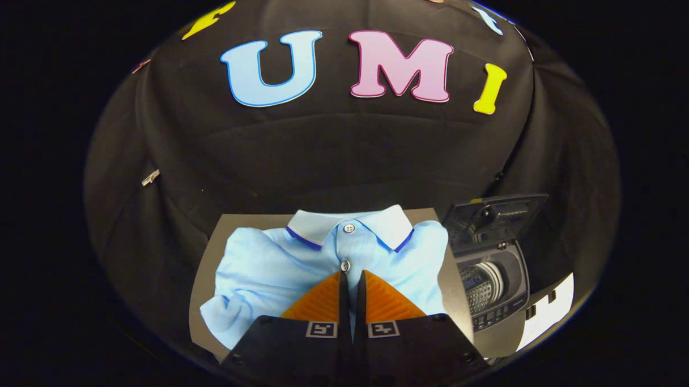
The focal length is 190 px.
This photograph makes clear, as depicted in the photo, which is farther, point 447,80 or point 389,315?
point 447,80

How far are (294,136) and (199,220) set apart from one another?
2.350 ft

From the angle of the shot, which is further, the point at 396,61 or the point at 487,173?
the point at 487,173

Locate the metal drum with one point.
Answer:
[482, 286]

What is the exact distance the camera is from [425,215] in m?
0.274

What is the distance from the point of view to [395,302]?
87 mm

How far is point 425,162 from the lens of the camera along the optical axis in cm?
75.0

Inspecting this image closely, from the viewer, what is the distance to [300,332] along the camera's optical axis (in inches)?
2.18

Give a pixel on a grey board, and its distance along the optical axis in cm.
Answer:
[205,269], 20.9 cm

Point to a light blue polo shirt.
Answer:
(271, 266)

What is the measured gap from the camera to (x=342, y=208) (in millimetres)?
899

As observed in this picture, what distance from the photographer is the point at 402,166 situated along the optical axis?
0.757m

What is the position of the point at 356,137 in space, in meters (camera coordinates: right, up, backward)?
(0.040, 0.232, -0.646)

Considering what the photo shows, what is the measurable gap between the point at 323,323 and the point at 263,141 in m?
0.672

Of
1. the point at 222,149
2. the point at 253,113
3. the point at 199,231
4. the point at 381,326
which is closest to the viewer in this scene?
the point at 381,326

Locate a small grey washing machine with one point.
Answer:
(498, 320)

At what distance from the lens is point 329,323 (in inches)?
2.53

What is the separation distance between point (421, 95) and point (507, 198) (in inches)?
19.32

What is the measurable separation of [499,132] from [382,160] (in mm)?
652

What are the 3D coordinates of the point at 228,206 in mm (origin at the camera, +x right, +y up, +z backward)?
(-592, -73, -809)

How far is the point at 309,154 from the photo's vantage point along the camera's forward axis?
673 mm
